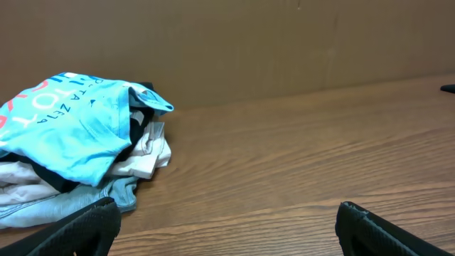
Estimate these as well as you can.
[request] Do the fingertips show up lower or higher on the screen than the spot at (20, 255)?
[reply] higher
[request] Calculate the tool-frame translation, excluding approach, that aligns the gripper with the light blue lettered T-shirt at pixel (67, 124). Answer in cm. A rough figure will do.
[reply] left by 22 cm, down by 6 cm
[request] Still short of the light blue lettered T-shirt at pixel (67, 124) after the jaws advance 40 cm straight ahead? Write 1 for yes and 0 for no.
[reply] 0
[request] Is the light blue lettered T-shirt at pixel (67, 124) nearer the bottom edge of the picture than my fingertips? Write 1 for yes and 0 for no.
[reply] 0
